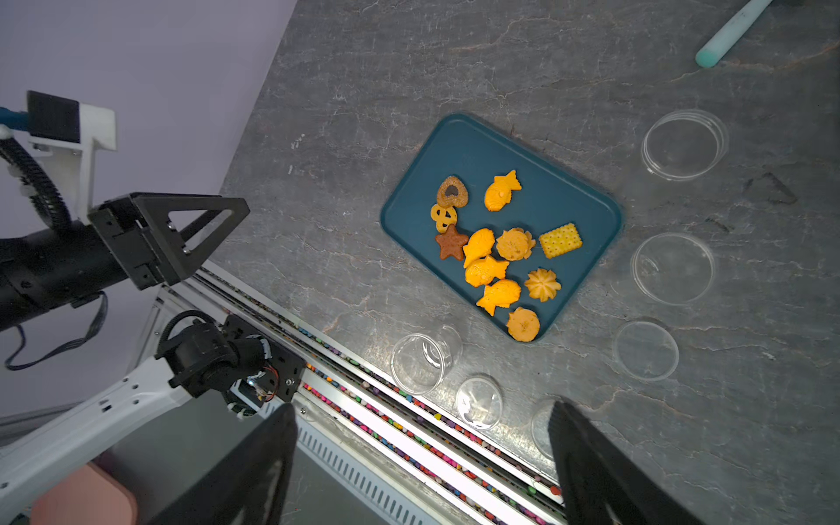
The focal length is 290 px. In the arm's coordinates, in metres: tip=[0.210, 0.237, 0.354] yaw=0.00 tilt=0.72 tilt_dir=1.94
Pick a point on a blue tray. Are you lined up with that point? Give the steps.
Blue tray: at (465, 150)
Spot straight below the gripper: (498, 343)
Offset right in the picture ≈ -0.039 m
Offset up in the picture ≈ 0.282 m
Picture right, in the arm's axes = (cos(yaw), sin(yaw)) = (cos(0.00), sin(0.00)) = (1.000, 0.000)
Picture up, in the arm's axes = (-sin(yaw), cos(yaw)) = (0.000, 1.000)
Move = offset right * picture right + offset up * picture up = -0.039 * (1.000, 0.000) + 0.282 * (0.000, 1.000) = (-0.039, 0.282) m
New position = tip + move = (0.210, 0.237) + (-0.039, 0.282) = (0.171, 0.519) m
Length of the move = sqrt((-0.039)^2 + 0.282^2) = 0.285 m
Lined up (within 0.02 m)? 0.285 >= 0.02, so no
